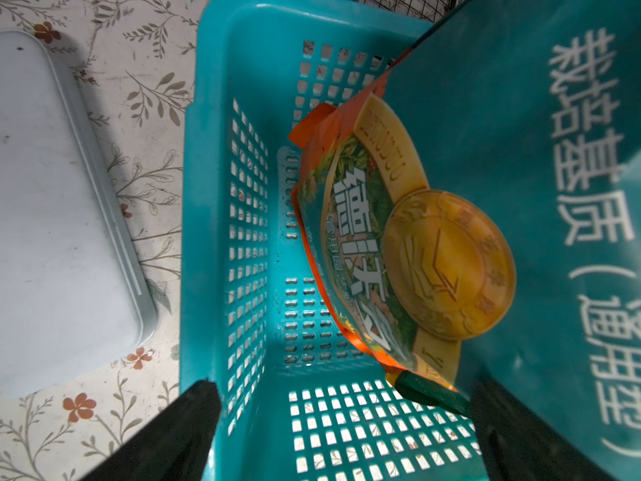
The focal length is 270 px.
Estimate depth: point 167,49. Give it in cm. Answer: 22.4 centimetres
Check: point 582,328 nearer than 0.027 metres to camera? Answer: No
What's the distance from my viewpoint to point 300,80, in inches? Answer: 6.9 inches
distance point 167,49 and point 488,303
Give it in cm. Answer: 27.8 centimetres
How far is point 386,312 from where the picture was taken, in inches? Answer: 4.8 inches
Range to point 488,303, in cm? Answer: 8.4 centimetres
